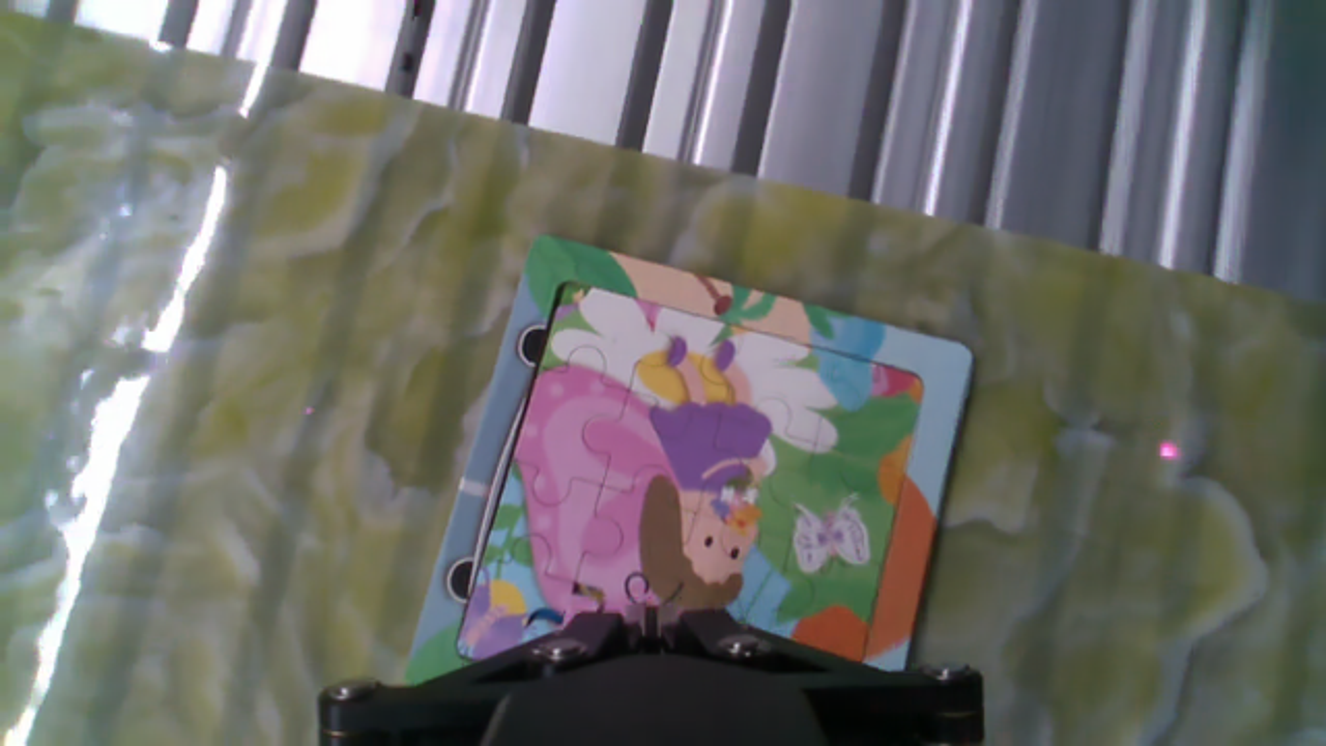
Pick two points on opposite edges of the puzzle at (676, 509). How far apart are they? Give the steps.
Actual span ~ 14.9 cm
Opposite edges: (470, 455), (925, 574)
Span in pixels = sqrt((925 - 470)**2 + (574 - 455)**2) = 470 px
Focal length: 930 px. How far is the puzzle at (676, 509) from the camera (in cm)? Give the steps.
Depth = focal length * actual span / span in pixels = 930 * 14.9 / 470 = 29.5 cm
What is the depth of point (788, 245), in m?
0.314
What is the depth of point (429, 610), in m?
0.293
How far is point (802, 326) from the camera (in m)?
0.305
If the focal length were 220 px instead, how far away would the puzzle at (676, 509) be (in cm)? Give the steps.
Depth = focal length * actual span / span in pixels = 220 * 14.9 / 470 = 7.0 cm
